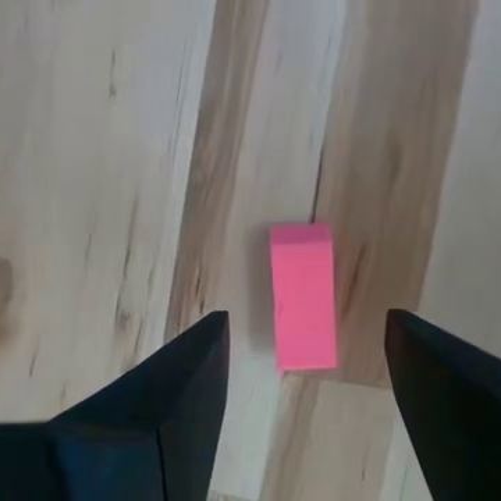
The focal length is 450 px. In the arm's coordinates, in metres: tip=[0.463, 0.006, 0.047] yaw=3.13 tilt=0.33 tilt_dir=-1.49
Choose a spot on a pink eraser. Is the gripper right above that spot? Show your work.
Pink eraser: at (302, 295)
Where the gripper would land: (306, 303)
Error right in the image ≈ -0.001 m
Error up in the image ≈ 0.002 m
Image right, in the arm's axes = (cos(yaw), sin(yaw)) = (cos(3.13), sin(3.13)) = (-1.000, 0.012)
Image up, in the arm's axes = (-sin(yaw), cos(yaw)) = (-0.012, -1.000)
Move = error right · image right + error up · image up = -0.001 · (-1.000, 0.012) + 0.002 · (-0.012, -1.000) = (0.001, -0.002) m
Target = tip + move = (0.463, 0.006) + (0.001, -0.002) = (0.464, 0.004) m
Length of the move = √(0.001² + (-0.002)²) = 0.002 m
Lined up (within 0.02 m)? 0.002 < 0.02, so yes
